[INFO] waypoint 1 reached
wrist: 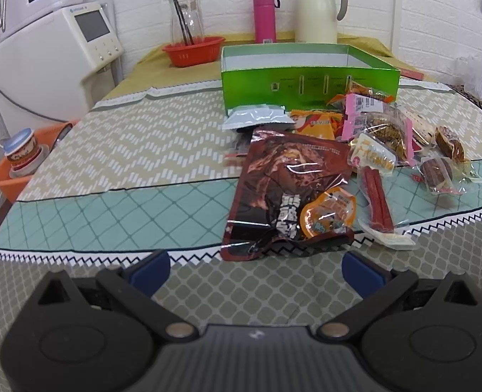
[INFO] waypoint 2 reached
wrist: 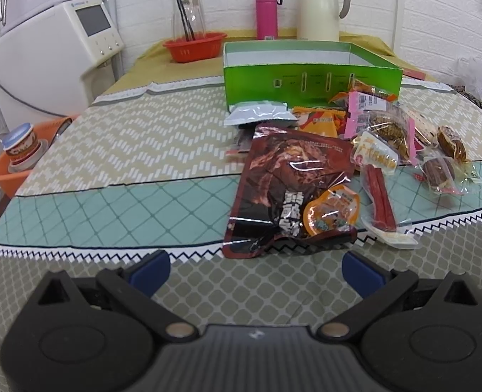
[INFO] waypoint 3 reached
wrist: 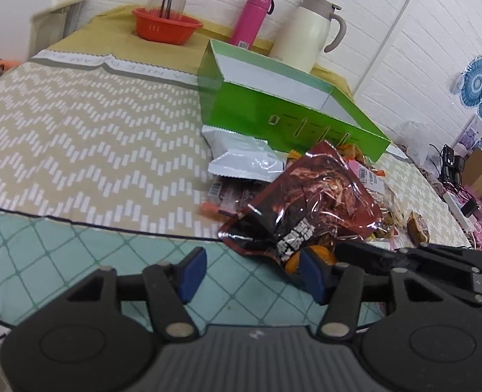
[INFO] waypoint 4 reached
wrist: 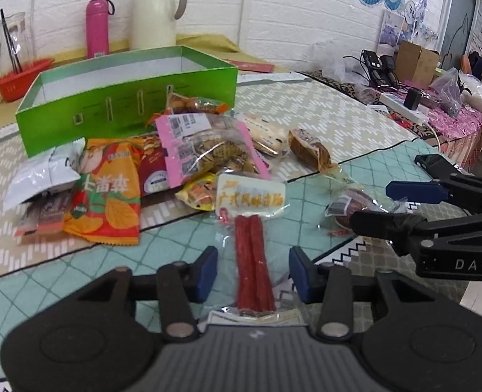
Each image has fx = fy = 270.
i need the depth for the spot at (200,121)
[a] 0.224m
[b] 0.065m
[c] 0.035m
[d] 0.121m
a
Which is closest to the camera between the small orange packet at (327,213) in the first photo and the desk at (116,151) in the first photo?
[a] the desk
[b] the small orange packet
b
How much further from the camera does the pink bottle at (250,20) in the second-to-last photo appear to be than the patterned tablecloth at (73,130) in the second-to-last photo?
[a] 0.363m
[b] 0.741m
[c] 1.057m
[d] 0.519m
a
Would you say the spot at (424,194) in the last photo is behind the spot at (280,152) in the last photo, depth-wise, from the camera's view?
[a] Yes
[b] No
b
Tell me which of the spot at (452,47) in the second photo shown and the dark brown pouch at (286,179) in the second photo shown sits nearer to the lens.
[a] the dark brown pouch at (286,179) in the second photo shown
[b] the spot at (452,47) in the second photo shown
a
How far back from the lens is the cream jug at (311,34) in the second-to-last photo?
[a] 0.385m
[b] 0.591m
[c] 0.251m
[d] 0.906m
b
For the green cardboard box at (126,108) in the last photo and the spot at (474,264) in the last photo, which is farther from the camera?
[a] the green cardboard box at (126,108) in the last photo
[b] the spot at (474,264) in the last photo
a
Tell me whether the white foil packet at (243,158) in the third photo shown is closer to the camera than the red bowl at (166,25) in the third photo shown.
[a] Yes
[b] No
a
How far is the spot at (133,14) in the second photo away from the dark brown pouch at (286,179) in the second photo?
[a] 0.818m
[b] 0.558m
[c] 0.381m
a
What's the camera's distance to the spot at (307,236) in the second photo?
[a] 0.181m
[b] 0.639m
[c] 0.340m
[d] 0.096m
a
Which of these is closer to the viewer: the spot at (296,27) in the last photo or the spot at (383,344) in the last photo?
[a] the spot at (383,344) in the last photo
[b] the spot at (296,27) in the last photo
a
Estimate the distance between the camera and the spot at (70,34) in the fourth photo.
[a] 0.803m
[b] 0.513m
b
